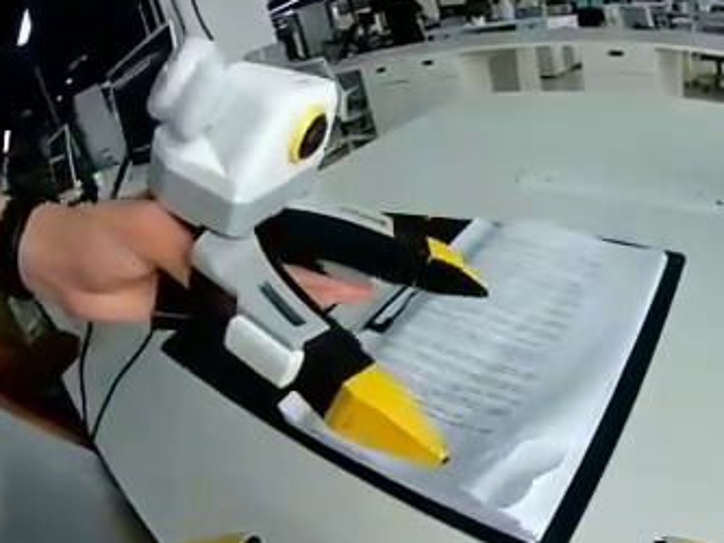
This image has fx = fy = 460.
> For this photo, is the surface at (516,96) or the surface at (311,487) closer to the camera?
A. the surface at (311,487) B. the surface at (516,96)
A. the surface at (311,487)
> Please verify whether the lens is less than 41 inches from the surface at (622,107).
A. No B. Yes
B. Yes
> How far does the camera sit from the surface at (301,116)?
A. 3.1 inches B. 7.1 inches C. 4.7 inches D. 2.1 inches
B. 7.1 inches
> camera to the surface at (685,218) distance pls
A. 28.9 inches B. 15.9 inches
B. 15.9 inches
> Camera-to-surface at (570,313) range?
A. 5.9 inches B. 12.8 inches C. 28.1 inches
B. 12.8 inches
> What's the distance to the surface at (520,428) from the camera position?
A. 17.4 inches B. 9.7 inches
B. 9.7 inches
> Give me the direct distance from the surface at (516,96) to the surface at (301,116).
A. 60.9 inches B. 40.5 inches
B. 40.5 inches
